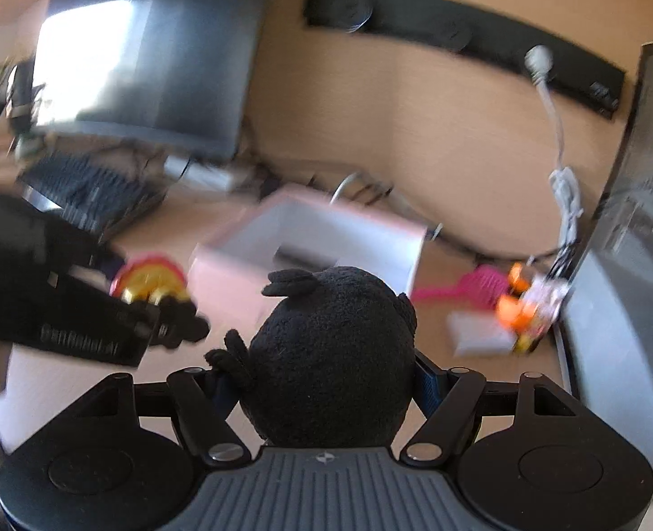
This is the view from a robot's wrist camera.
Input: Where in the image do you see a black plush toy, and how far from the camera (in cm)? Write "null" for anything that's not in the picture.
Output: (x=334, y=353), 9.9 centimeters
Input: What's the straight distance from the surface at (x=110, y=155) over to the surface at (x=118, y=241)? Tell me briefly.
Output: About 37.5 centimeters.
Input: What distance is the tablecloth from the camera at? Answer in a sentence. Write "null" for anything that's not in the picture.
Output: null
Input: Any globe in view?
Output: No
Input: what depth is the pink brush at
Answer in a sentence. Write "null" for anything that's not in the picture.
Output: It's roughly 42.4 centimeters from the lens.
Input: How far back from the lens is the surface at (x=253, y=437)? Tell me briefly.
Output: 22.6 centimeters, roughly.
